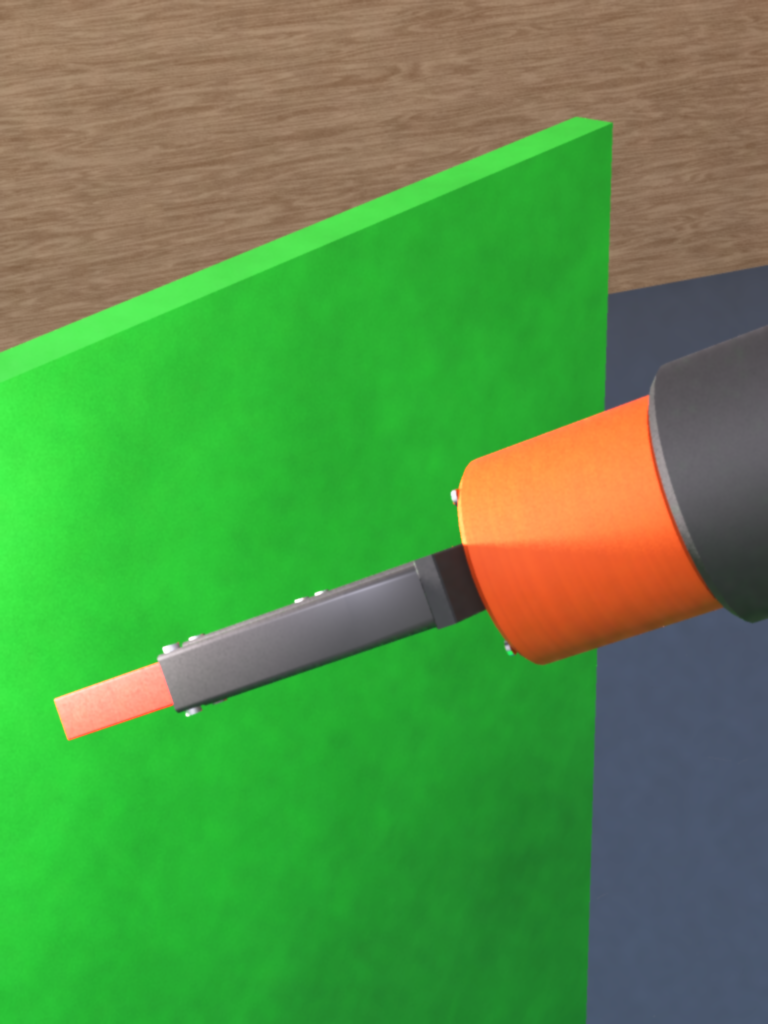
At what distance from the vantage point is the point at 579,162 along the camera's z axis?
2.931 feet

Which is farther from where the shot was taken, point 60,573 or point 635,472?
point 60,573

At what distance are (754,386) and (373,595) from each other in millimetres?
109

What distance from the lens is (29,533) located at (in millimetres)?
664

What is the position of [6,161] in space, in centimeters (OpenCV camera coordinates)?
(-65.7, -61.0, 341.0)

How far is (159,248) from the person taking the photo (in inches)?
141.51

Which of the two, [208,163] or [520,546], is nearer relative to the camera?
[520,546]

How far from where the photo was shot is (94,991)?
0.757 m

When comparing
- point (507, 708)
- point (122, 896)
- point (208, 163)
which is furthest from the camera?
point (208, 163)

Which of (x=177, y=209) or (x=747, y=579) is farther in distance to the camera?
(x=177, y=209)

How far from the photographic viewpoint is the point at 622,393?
357.3 cm

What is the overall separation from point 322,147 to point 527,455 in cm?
320.5

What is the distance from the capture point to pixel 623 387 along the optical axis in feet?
11.805

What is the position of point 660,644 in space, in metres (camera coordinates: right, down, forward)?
(0.388, 0.186, 2.750)

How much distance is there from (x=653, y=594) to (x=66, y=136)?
3076 millimetres

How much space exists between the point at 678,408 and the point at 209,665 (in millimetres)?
140

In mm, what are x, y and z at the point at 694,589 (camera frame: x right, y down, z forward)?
(79, 20, 502)

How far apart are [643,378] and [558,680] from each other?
8.793ft

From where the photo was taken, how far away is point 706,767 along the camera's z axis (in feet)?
8.105

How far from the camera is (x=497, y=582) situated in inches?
20.16

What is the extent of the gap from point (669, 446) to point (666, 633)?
2322 mm

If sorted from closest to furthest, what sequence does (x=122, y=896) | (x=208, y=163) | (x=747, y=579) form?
(x=747, y=579) < (x=122, y=896) < (x=208, y=163)

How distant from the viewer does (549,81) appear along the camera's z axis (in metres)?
3.798
